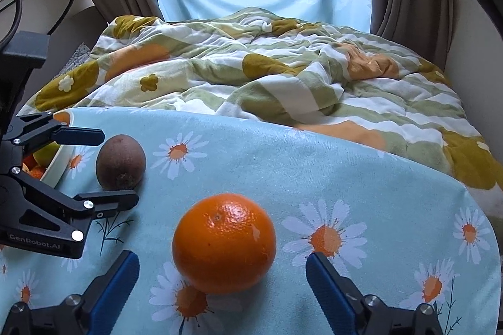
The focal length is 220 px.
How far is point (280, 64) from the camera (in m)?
0.495
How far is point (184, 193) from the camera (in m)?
0.175
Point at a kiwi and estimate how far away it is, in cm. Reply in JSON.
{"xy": [120, 161], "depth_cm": 16.7}
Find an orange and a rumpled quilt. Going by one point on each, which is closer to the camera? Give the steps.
Orange: at (224, 242), depth ≈ 10.3 cm
Rumpled quilt: at (256, 68), depth ≈ 50.9 cm
Comparison: 10.3 < 50.9
Answer: orange
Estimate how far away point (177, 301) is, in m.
0.132
